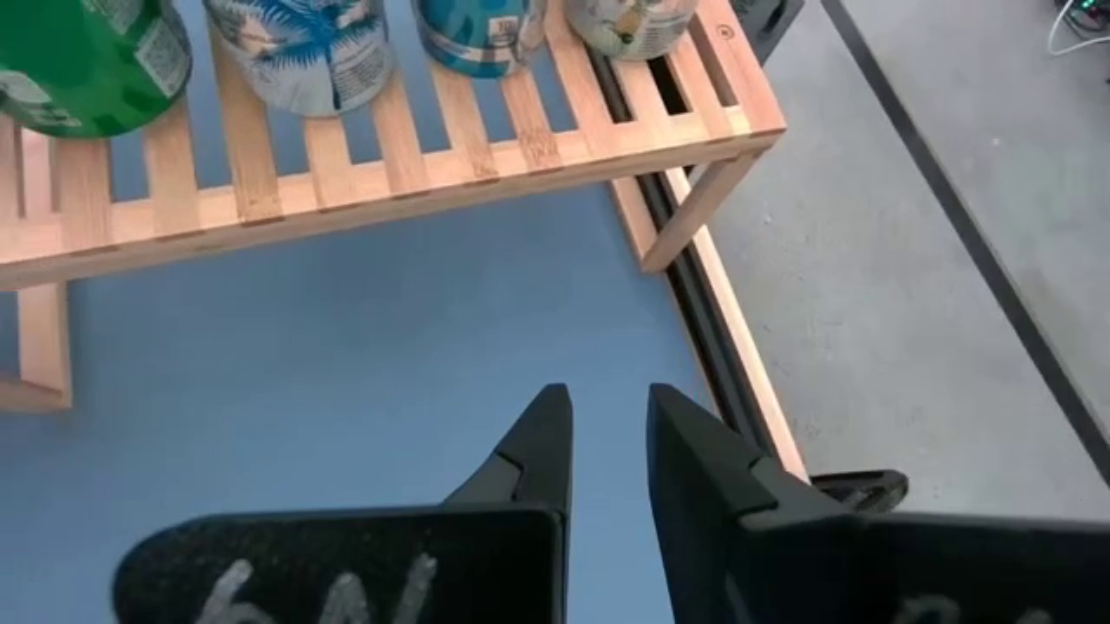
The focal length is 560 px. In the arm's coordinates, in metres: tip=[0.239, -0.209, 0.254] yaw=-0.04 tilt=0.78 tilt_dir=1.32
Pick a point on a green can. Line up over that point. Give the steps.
Green can: at (94, 52)
Where the gripper would land: (497, 503)
Offset right in the picture ≈ -0.146 m
Offset up in the picture ≈ 0.110 m
Picture right, in the arm's axes = (cos(yaw), sin(yaw)) = (cos(-0.04), sin(-0.04)) = (0.999, -0.040)
Picture up, in the arm's axes = (-sin(yaw), cos(yaw)) = (0.040, 0.999)
Move = offset right × picture right + offset up × picture up = -0.146 × (0.999, -0.040) + 0.110 × (0.040, 0.999) = (-0.141, 0.116) m
Goal = tip + move = (0.239, -0.209) + (-0.141, 0.116) = (0.098, -0.093) m
Length of the move = √((-0.141)² + 0.116²) = 0.183 m
Lined up to begin with (within 0.02 m)? 0.183 ≥ 0.02, so no
